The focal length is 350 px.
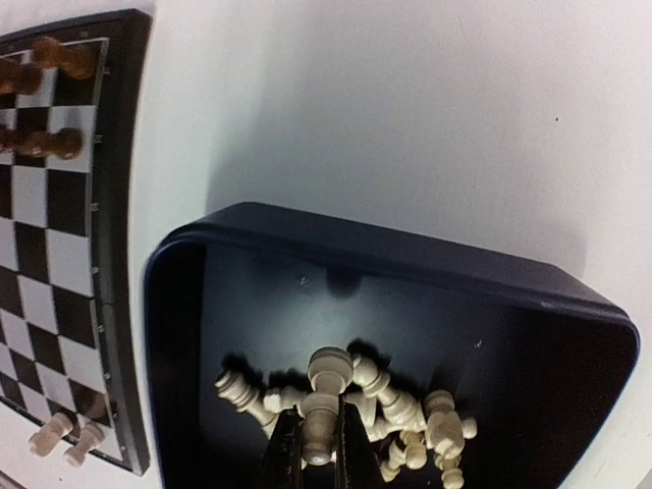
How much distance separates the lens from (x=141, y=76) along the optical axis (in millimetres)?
136

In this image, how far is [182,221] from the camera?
15.2 centimetres

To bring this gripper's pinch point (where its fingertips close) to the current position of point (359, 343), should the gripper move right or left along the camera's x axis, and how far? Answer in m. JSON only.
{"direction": "right", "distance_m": 0.019}

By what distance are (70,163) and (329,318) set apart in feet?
0.468

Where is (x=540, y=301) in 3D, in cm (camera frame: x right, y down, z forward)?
(6.6, 1.7, 8.9)

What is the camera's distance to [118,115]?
5.13 inches

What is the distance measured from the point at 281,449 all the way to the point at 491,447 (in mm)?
165

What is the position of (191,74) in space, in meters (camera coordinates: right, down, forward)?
(-0.056, -0.075, 0.135)

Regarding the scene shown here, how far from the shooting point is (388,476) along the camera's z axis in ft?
0.535

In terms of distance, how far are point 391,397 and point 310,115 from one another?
13.0 cm

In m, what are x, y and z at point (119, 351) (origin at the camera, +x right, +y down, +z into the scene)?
(-0.107, 0.057, 0.161)

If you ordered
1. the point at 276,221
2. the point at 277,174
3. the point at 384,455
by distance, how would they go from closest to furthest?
1. the point at 276,221
2. the point at 277,174
3. the point at 384,455

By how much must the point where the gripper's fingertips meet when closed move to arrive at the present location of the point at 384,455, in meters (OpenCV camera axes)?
(0.038, 0.067, 0.077)

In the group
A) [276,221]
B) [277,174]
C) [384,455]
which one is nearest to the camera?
[276,221]

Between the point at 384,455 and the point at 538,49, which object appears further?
the point at 384,455

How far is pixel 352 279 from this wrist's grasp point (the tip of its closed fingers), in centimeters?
6.9

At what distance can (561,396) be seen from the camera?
129 millimetres

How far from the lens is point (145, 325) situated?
102mm

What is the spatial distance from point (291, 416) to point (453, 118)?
0.124m

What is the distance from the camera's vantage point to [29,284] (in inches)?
6.04

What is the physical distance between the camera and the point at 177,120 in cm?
14.0

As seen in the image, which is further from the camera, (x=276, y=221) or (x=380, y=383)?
(x=380, y=383)

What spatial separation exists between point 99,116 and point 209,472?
0.206 meters

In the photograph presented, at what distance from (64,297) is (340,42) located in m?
0.184

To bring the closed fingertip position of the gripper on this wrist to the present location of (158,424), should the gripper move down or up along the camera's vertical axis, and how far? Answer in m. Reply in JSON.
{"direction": "down", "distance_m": 0.018}

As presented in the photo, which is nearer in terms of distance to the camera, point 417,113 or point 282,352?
point 417,113

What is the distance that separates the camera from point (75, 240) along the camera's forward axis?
143 millimetres
